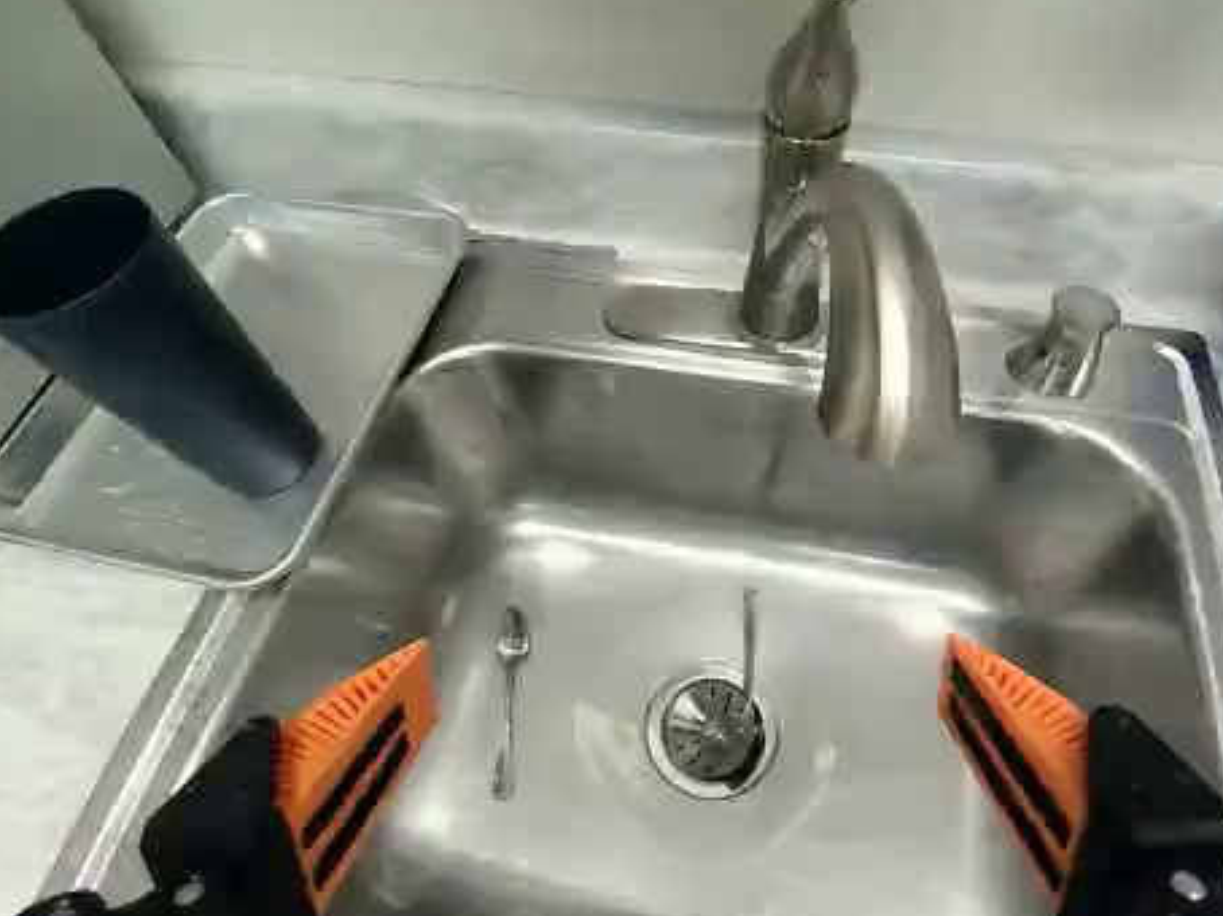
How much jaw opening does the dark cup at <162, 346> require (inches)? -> Looks like 3.3 in.
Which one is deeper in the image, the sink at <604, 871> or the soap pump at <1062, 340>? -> Probably the sink.
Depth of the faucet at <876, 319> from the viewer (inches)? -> Estimated at 8.8 in.
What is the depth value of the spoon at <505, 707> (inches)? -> The spoon at <505, 707> sits about 22.1 in away.
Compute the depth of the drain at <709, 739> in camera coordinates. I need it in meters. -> I'd say 0.554 m.
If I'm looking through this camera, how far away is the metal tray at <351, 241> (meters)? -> Maybe 0.535 m.
